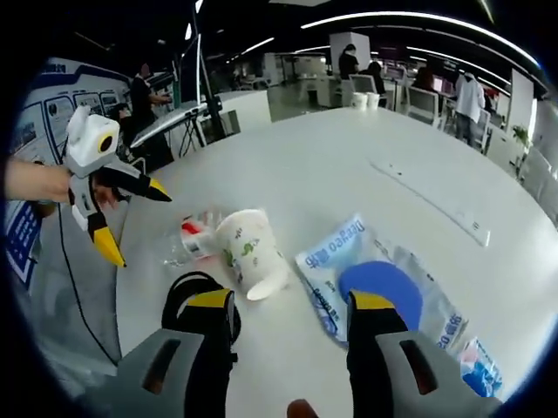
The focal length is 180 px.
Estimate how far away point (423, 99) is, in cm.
144.2
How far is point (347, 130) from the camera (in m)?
0.531
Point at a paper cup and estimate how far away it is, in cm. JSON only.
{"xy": [245, 234], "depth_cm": 18.1}
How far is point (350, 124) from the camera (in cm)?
56.8
